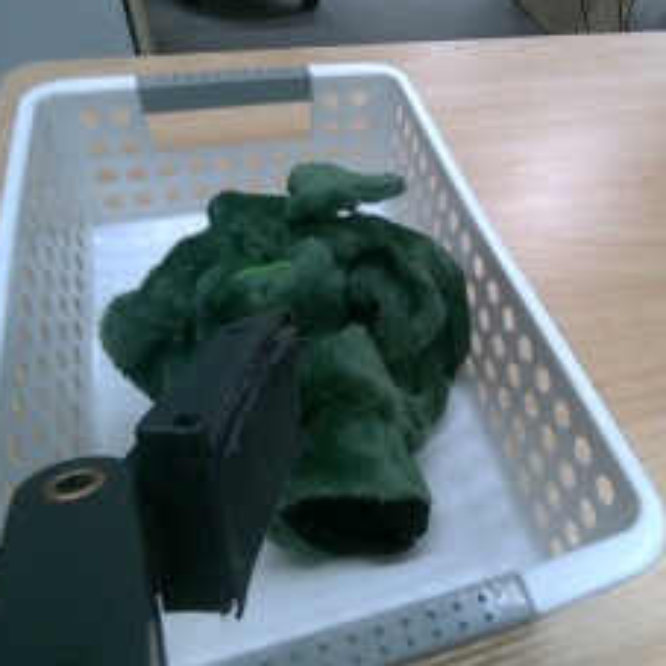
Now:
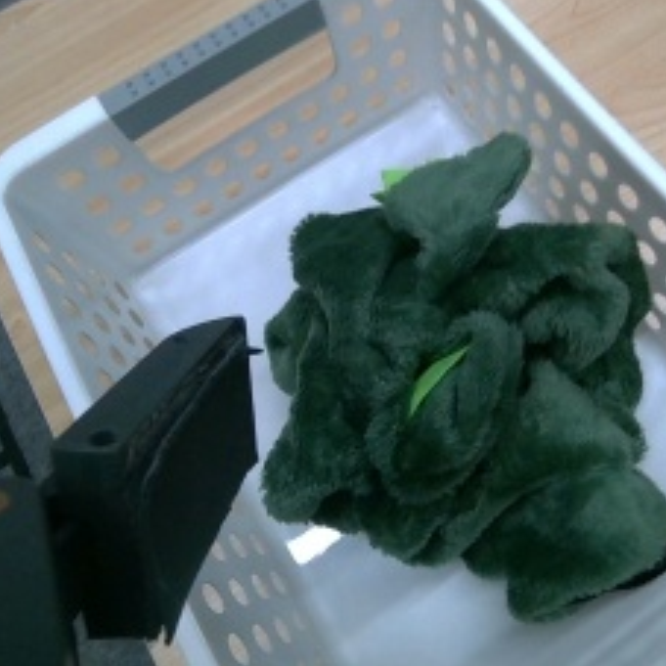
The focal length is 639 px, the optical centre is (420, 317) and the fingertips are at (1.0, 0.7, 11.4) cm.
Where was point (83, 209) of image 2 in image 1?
[85, 148]
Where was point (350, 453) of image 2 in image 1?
[180, 296]
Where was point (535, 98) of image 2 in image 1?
[439, 195]
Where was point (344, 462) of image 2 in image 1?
[173, 301]
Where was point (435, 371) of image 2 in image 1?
[268, 265]
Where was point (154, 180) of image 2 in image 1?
[146, 152]
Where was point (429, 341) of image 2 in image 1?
[273, 245]
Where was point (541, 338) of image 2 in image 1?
[360, 296]
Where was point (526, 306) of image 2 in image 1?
[355, 260]
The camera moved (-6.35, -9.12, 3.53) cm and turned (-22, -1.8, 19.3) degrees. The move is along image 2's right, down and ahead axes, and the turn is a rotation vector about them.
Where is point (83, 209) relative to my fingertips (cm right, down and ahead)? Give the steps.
Match in image 1: (85, 148)
Lens distortion: small
With the camera's turn undone = (85, 148) rotated by (22, 1.8, -19.3) degrees = (-26, 0)
Parallax in y = 0 - 209 = -209 px
Pixels from centre = 0 - 317 = -317 px
Depth = (focal length * move down - pixels from centre * move ahead) / parallax = (639 * (-9.12) - (-317) * 3.53) / (-209) = (-5827.68 - (-1119.01)) / (-209) = -4708.67 / (-209) = 22.5 cm
Right of the camera = (x - centre x) * depth / focal length = (83 - 420) * 22.5 / 639 = -11.9 cm
Down from the camera = (y - centre y) * depth / focal length = (209 - 317) * 22.5 / 639 = -3.8 cm
Offset = (right, down, depth) - fingertips = (-11.9, -3.8, 22.5) - (1.0, 0.7, 11.4) = (-12.9, -4.5, 11.1) cm
If I closed now, would that point be between the fingertips? no
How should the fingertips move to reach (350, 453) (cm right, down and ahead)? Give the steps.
Match in image 1: (180, 296)
Lens distortion: small
With the camera's turn undone = (180, 296) rotated by (22, 1.8, -19.3) degrees = (152, 127)
Parallax in y = 127 - 453 = -326 px
Pixels from centre = 127 - 317 = -190 px
Depth = (focal length * move down - pixels from centre * move ahead) / parallax = (639 * (-9.12) - (-190) * 3.53) / (-326) = (-5827.68 - (-670.7)) / (-326) = -5156.98 / (-326) = 15.8 cm
Right of the camera = (x - centre x) * depth / focal length = (350 - 420) * 15.8 / 639 = -1.7 cm
Down from the camera = (y - centre y) * depth / focal length = (453 - 317) * 15.8 / 639 = 3.4 cm
Offset = (right, down, depth) - fingertips = (-1.7, 3.4, 15.8) - (1.0, 0.7, 11.4) = (-2.7, 2.7, 4.4) cm
If I closed now, would that point be between the fingertips? no
